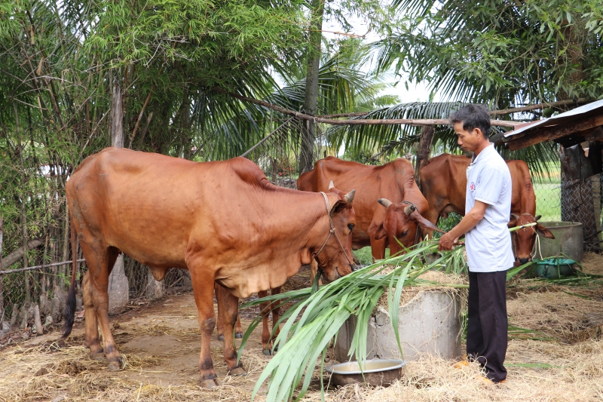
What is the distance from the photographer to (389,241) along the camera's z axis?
22.1 feet

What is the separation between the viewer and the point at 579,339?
17.2 ft

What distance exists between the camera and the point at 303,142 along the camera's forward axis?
876 cm

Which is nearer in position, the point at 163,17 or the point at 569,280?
the point at 163,17

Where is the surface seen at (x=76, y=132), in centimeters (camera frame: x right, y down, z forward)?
(-260, -79, 667)

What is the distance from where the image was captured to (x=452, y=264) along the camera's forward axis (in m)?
5.22

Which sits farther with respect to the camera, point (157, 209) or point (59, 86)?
point (59, 86)

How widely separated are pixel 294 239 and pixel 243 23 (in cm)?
243

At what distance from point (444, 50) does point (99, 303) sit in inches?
202

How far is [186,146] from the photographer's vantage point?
8.29m

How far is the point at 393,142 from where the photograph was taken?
10.3m

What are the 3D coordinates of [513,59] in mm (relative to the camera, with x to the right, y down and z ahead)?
(2790, -1853, 7590)

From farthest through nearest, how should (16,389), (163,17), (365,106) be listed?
(365,106)
(163,17)
(16,389)

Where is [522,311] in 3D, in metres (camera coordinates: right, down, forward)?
(2.40, 1.20, 6.25)

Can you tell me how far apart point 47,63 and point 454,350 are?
5.05 metres

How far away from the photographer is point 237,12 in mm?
5801

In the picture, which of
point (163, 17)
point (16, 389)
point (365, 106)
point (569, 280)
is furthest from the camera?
point (365, 106)

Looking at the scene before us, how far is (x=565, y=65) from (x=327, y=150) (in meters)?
4.77

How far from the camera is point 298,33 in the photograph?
6496 millimetres

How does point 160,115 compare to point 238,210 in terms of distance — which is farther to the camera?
point 160,115

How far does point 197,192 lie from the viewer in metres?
4.70

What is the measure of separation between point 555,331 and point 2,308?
555cm

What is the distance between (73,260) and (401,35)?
5157 millimetres
